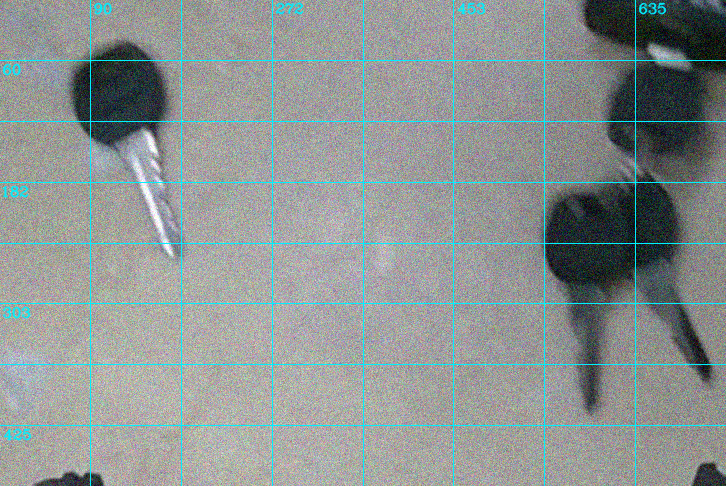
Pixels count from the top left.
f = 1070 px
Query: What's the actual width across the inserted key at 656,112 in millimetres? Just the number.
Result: 22
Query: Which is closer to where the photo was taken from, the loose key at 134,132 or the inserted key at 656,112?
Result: inserted key
